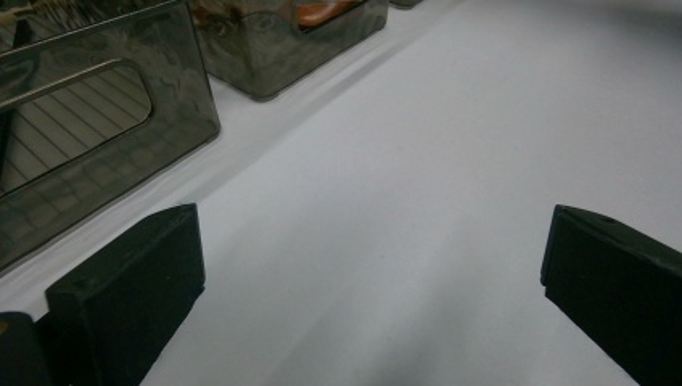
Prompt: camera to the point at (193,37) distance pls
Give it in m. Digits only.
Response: 0.16

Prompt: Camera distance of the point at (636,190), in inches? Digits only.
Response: 7

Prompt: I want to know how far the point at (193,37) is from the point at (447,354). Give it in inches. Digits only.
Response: 7

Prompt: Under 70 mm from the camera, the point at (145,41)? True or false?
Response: false

